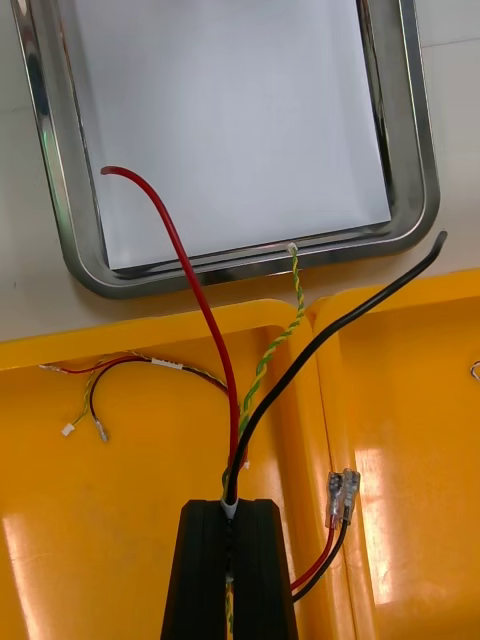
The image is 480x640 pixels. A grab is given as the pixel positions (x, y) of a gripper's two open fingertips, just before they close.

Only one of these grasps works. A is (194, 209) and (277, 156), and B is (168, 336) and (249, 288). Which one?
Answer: B

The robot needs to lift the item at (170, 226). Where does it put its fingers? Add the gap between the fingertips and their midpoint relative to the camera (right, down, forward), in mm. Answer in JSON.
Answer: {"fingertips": [[151, 304], [233, 251]], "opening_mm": 52, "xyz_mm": [-20, -22, 208]}

